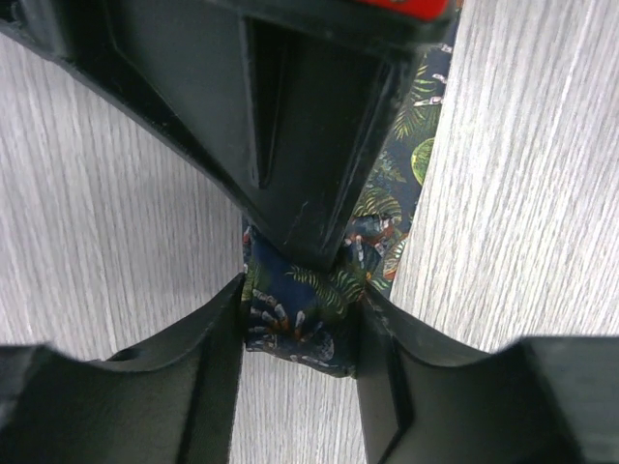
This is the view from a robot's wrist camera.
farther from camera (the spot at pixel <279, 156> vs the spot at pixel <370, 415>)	The spot at pixel <370, 415>
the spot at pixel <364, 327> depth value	11.5 cm
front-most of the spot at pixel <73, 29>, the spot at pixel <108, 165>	The spot at pixel <73, 29>
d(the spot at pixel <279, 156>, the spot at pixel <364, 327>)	6.0 cm
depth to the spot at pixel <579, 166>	13.7 cm
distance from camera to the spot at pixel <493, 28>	12.1 cm
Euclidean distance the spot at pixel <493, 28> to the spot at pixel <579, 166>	5.9 cm
